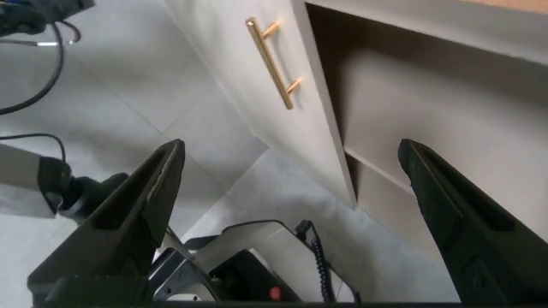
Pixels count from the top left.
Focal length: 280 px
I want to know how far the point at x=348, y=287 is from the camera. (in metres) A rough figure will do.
Approximately 0.78 m
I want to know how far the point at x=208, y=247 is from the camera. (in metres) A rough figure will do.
Approximately 0.92 m
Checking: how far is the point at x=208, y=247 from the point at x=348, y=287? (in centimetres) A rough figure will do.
Approximately 45 cm
